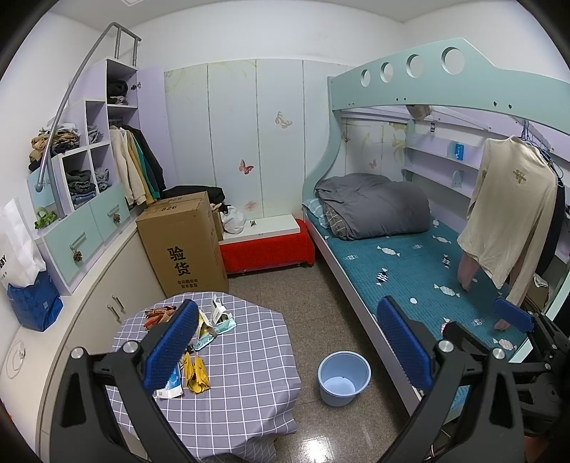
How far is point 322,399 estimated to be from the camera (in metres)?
0.927

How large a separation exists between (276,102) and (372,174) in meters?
1.143

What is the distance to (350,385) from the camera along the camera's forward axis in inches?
38.08

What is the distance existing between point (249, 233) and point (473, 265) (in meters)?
1.606

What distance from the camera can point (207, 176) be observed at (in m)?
1.757

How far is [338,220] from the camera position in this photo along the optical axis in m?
1.487

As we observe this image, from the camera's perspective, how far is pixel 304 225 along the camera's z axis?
1969 mm

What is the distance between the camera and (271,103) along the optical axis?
1.569m

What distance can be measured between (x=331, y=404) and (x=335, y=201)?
1.372 m

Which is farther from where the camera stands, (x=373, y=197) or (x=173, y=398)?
(x=373, y=197)

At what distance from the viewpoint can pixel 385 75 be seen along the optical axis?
894mm

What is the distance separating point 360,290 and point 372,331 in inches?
9.34

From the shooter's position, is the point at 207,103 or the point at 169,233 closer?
the point at 169,233

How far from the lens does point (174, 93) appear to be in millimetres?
1342

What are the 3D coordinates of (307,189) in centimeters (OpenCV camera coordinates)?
(19.5, -44.2, 197.3)

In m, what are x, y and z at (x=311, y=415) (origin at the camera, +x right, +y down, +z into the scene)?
(0.126, 0.916, 0.849)

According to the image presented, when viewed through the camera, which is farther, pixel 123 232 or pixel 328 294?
pixel 328 294

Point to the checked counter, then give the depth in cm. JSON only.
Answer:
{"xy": [231, 392], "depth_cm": 41.4}
